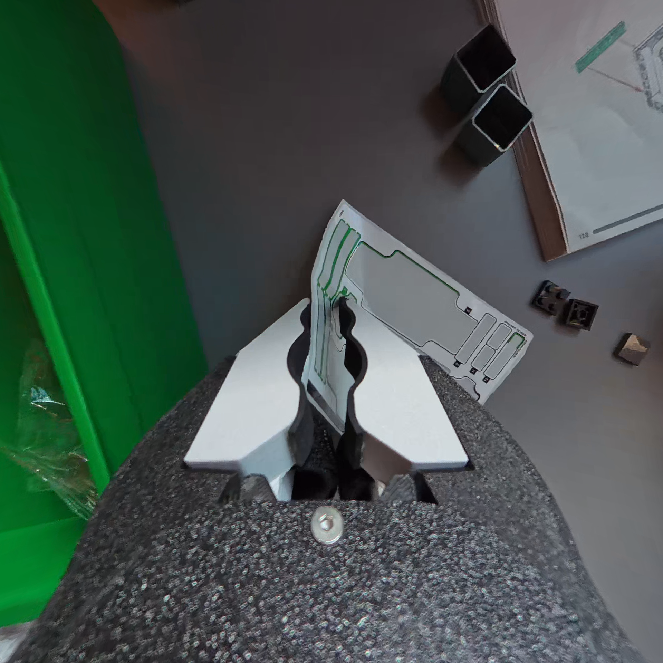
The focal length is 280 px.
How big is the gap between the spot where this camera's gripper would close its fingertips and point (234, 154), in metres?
0.102

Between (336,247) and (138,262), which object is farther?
(336,247)

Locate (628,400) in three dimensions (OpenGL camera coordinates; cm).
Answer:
(19.2, -4.4, -18.0)

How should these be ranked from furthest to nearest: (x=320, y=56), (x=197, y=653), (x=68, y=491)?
(x=320, y=56) → (x=68, y=491) → (x=197, y=653)

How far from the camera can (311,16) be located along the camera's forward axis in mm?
150

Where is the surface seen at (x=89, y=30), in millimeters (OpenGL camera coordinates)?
(-105, 130, -120)

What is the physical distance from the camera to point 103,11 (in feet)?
0.483

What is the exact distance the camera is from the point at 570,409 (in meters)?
0.180

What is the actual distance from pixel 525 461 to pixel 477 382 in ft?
0.400

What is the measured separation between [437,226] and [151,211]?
0.509 feet

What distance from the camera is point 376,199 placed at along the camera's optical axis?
162 millimetres

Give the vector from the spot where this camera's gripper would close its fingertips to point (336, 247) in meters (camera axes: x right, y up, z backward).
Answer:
(0.003, 0.034, -0.007)

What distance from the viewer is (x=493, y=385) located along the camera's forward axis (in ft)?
0.579

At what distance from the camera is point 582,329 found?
174mm

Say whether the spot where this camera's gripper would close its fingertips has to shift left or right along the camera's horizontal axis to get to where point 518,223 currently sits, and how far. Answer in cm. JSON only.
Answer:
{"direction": "right", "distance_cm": 11.1}

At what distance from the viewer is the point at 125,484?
5.9 centimetres

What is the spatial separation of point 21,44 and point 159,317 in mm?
88

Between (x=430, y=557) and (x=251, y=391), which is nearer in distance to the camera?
(x=430, y=557)

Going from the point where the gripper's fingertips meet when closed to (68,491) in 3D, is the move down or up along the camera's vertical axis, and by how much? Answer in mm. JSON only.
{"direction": "down", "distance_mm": 77}

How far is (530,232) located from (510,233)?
0.012 metres

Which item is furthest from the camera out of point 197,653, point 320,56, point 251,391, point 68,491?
point 320,56

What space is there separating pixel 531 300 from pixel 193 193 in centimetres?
21.1

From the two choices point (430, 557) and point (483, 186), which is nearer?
point (430, 557)

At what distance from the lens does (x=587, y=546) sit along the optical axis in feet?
0.629

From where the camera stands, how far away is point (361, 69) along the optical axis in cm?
15.3

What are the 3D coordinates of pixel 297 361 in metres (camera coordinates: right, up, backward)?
(-0.012, -0.011, -0.100)

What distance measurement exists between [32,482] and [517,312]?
31.0cm
